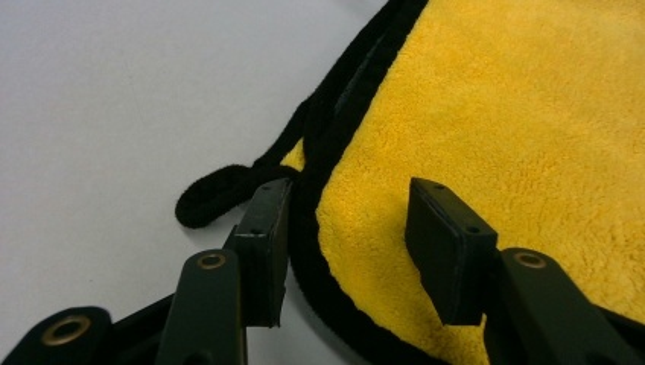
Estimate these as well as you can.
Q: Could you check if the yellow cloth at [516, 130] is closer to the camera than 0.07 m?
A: no
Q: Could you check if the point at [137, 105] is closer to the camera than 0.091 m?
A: no
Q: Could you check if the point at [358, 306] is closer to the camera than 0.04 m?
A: no
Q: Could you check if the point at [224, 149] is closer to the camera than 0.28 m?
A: yes
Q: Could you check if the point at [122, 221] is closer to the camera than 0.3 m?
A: yes
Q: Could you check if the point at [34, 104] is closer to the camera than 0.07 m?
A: no
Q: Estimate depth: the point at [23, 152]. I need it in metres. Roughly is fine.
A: 0.14 m
